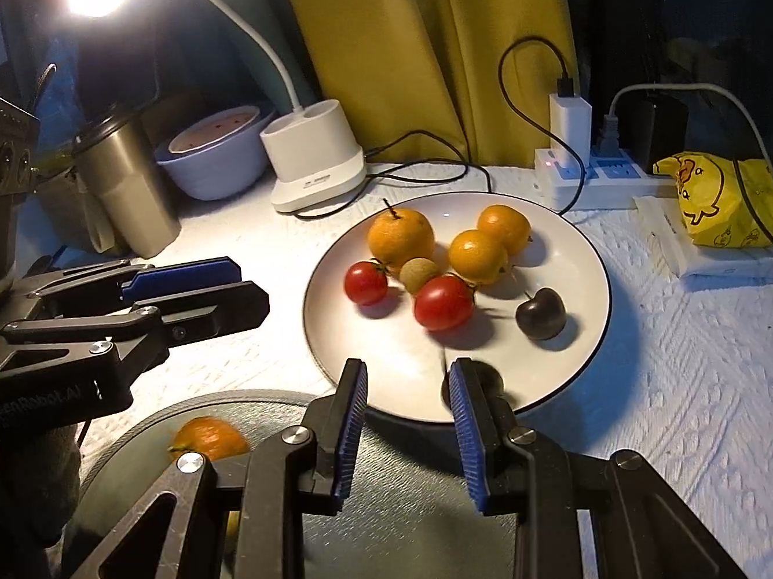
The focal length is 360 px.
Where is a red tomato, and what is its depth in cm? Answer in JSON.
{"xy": [443, 305], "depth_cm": 18.4}
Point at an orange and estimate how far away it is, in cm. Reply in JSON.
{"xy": [478, 258], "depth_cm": 20.4}
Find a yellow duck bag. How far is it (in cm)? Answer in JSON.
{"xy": [703, 195], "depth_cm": 18.2}
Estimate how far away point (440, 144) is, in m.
0.363
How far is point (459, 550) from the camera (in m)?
0.117
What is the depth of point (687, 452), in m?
0.121
